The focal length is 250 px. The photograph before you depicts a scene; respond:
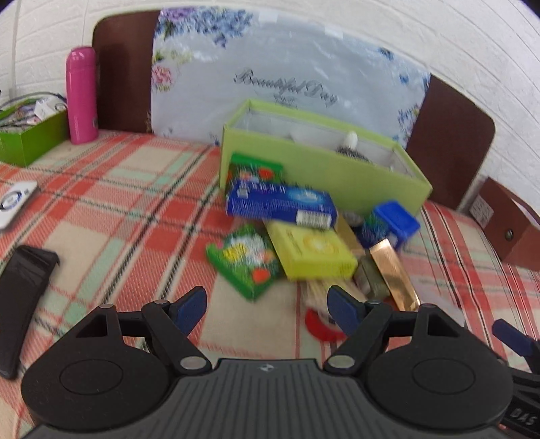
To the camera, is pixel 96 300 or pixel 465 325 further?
pixel 465 325

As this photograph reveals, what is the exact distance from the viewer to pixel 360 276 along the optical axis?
0.240 meters

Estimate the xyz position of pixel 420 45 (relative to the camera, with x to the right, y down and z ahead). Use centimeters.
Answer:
(27.3, -32.5, 29.2)

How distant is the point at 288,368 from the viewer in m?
0.060

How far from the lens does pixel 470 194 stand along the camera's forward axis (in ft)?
1.481

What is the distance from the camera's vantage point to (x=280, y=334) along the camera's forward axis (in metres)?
0.199

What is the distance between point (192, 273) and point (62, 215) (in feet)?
0.621

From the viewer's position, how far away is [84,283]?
18.7cm

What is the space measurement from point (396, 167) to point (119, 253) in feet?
1.390

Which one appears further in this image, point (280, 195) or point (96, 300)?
point (280, 195)

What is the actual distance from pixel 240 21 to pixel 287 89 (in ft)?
0.469

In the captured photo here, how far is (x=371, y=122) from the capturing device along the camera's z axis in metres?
0.385

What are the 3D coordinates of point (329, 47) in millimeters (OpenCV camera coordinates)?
(100, -287, 312)

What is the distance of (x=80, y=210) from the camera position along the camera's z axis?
0.808ft

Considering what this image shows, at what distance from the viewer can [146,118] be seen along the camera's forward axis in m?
0.416

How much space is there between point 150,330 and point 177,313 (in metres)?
0.028

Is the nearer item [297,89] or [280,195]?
[280,195]

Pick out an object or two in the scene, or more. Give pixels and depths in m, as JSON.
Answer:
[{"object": "green printed box", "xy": [246, 265], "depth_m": 0.224}, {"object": "yellow-green flat box", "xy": [312, 253], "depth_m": 0.213}, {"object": "long blue cardboard carton", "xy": [281, 204], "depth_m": 0.243}, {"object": "pink flask", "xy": [80, 94], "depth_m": 0.318}]
